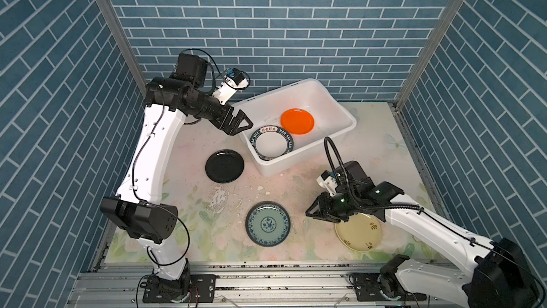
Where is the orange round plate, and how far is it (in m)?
(295, 121), 1.153 m
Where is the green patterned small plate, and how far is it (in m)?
(267, 223), 0.870 m
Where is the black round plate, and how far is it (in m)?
(222, 166), 0.994 m
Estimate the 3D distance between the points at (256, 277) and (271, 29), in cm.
85.1
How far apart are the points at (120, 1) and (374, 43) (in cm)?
95.2
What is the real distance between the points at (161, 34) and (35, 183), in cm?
63.6
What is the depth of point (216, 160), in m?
1.018
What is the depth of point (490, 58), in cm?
75.8
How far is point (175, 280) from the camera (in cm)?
63.5
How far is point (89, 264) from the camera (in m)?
0.824
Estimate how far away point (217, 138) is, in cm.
110.5
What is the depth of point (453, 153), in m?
0.913
